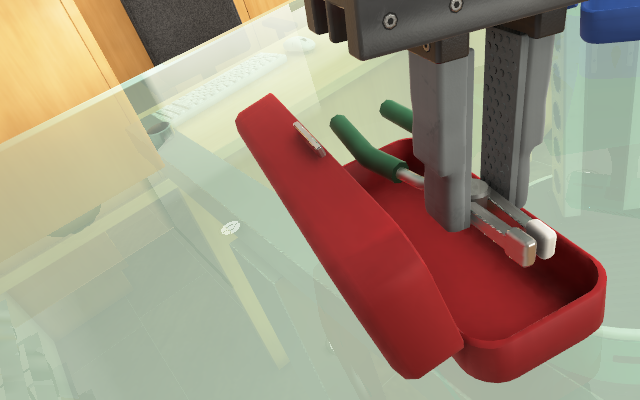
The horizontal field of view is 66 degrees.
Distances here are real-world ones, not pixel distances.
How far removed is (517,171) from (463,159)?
0.03 meters

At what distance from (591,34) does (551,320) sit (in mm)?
315

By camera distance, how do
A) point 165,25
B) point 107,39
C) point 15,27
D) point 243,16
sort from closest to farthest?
point 15,27 < point 165,25 < point 107,39 < point 243,16

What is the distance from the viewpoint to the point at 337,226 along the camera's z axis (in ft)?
0.54

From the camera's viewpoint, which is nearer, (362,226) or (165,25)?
(362,226)

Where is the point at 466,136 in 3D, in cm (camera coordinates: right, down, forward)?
(5.3, -2.3, 18.1)

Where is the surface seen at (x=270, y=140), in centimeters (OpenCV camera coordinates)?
(-2.3, -2.7, 22.9)

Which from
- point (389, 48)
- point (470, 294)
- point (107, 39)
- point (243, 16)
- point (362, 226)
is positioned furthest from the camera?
point (243, 16)

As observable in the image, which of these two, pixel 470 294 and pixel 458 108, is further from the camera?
pixel 470 294

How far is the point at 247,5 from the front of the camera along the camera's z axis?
299.0 cm

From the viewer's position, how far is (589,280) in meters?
0.22

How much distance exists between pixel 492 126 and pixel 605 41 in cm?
28.5

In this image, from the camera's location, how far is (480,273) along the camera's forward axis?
25.5cm

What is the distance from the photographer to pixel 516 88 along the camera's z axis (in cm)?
17.9

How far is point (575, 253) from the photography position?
0.713ft

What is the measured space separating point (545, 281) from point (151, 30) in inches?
81.11

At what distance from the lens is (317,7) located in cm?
16.4

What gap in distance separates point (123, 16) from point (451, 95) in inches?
117.28

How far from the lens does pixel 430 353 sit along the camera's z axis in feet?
0.57

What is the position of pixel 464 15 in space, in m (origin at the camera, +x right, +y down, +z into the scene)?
(0.041, -0.053, 0.142)

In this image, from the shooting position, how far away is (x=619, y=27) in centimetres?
39.8

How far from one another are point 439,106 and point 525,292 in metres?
0.12

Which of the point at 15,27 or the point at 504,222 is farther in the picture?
the point at 15,27
